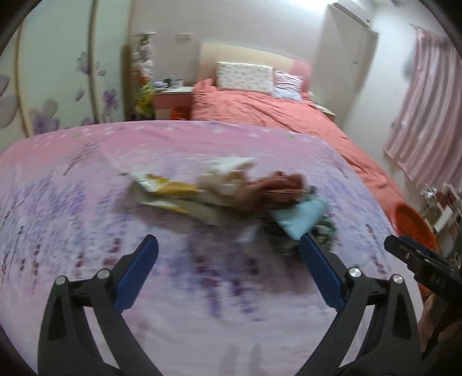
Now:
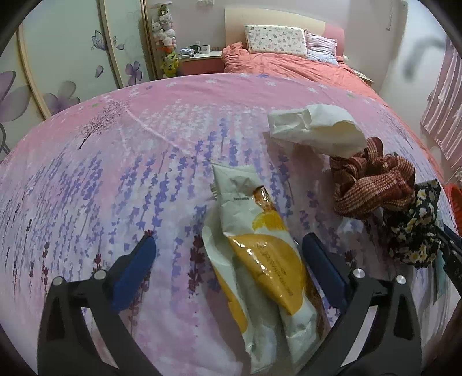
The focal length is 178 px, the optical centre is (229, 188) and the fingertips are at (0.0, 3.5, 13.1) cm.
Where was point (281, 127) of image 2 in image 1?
[208, 173]
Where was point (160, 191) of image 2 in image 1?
[126, 213]
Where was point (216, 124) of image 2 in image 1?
[168, 168]
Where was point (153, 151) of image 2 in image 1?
[122, 185]
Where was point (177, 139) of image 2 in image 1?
[139, 178]
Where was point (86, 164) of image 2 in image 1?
[71, 188]
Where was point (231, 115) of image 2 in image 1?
[179, 161]
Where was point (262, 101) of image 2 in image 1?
[206, 148]
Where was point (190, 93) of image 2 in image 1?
[152, 139]
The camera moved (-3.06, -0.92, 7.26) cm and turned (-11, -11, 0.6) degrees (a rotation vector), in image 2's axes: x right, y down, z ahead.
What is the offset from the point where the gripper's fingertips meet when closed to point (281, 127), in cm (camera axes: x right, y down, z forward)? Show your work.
Match in image 1: (208, 173)
Lens distortion: too large to triangulate
Depth ≈ 15.0 cm
Right of the camera ≈ 4.7 cm
Down from the camera ≈ -5.5 cm
From the fingertips = (right, down, depth) - fingertips = (4.7, -5.5, 15.0) - (0.0, 3.5, 13.1) = (4.7, -9.0, 1.9) cm
If I closed now, would that point be between the fingertips? no
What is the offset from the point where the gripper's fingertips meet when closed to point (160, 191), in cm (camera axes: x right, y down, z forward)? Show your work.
Match in image 1: (126, 213)
Lens distortion: too large to triangulate
Depth ≈ 14.0 cm
Right of the camera ≈ -5.8 cm
Down from the camera ≈ 0.2 cm
From the fingertips = (right, down, depth) - fingertips = (-5.8, 0.2, 14.0) - (0.0, 3.5, 13.1) = (-5.8, -3.3, 0.9) cm
If I closed now, would that point be between the fingertips? no
